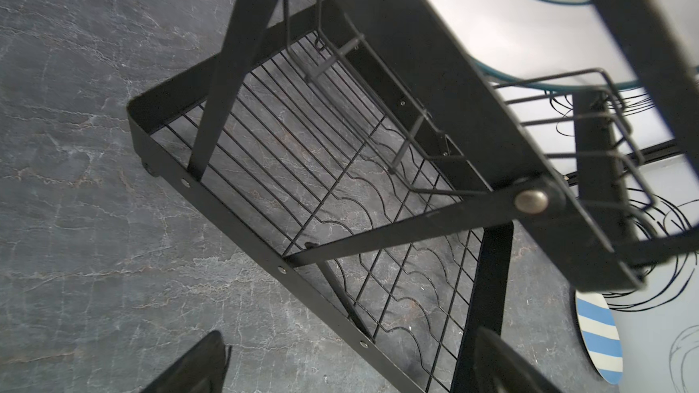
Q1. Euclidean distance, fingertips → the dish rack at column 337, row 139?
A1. The Euclidean distance from the gripper fingertips to the dish rack is 29.3 cm.

